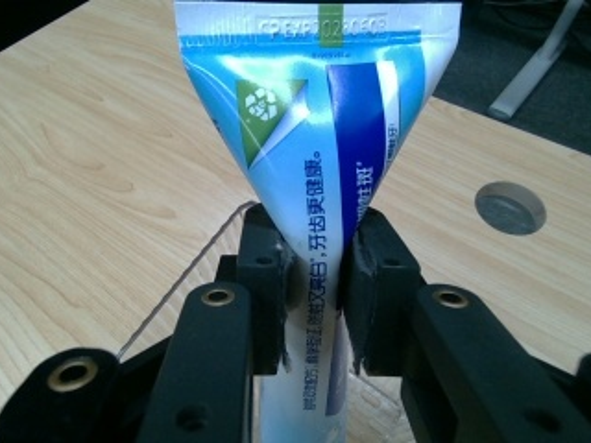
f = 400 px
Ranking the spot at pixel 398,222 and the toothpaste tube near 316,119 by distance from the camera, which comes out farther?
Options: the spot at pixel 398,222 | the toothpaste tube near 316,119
the spot at pixel 398,222
